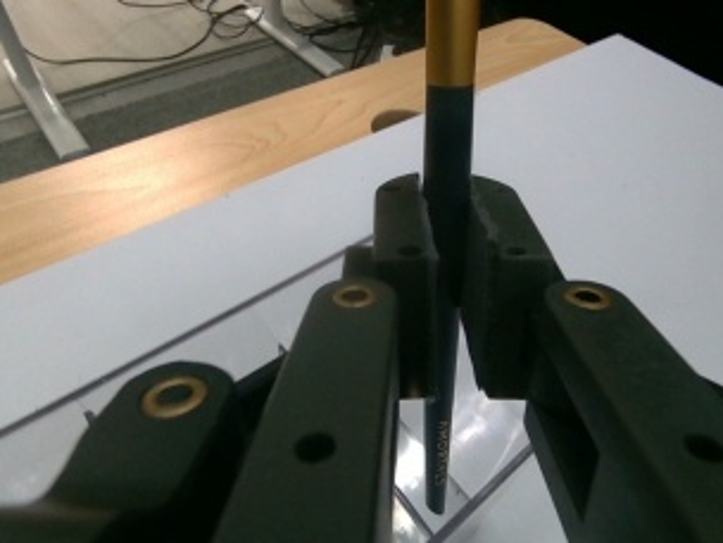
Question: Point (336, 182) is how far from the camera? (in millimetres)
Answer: about 304 mm

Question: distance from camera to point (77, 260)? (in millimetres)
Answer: about 257 mm

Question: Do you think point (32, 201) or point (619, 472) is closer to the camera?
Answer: point (619, 472)

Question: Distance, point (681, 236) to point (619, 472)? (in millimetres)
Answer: about 284 mm

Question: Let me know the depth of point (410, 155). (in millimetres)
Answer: about 324 mm

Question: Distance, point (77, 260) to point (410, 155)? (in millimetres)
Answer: about 190 mm

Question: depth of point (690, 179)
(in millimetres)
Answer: about 321 mm

